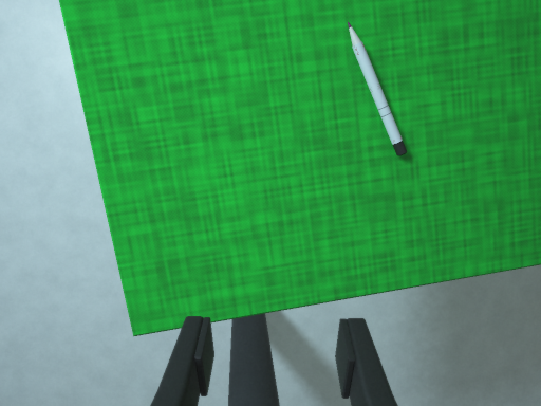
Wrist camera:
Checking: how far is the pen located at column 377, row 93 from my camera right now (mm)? around 263mm
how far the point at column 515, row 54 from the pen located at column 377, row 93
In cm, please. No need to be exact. around 12cm
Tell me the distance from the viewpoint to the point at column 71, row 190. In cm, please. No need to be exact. around 99cm
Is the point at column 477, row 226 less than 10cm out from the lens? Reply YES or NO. NO
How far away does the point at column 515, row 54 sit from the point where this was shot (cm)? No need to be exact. around 28cm
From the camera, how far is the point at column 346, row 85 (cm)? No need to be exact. around 27cm
